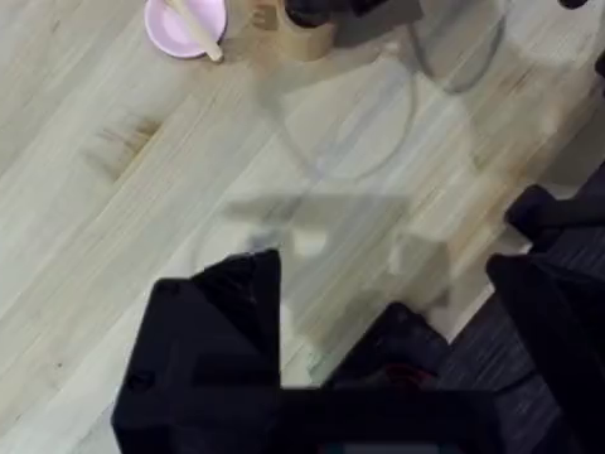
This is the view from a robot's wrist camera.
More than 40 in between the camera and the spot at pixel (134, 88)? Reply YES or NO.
NO

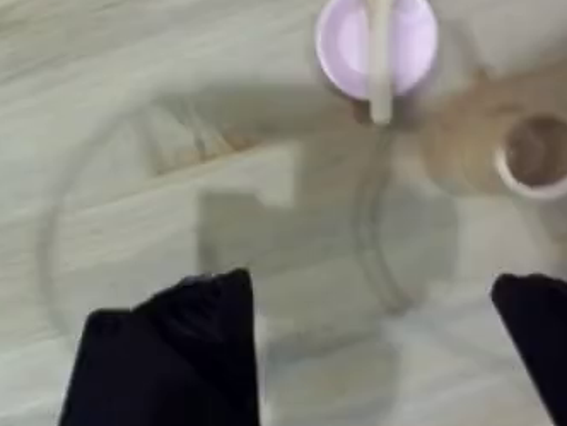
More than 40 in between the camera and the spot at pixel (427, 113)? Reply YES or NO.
NO

